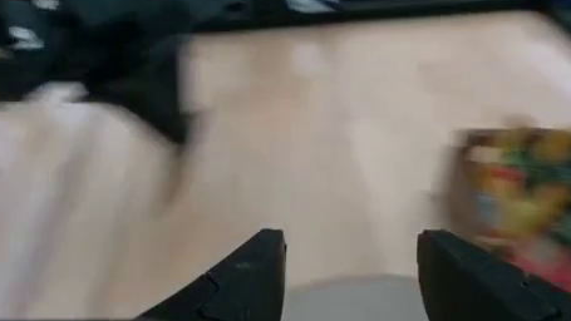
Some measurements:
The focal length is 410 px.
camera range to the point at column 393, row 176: 337mm
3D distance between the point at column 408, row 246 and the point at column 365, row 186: 66mm
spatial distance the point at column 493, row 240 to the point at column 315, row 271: 115mm
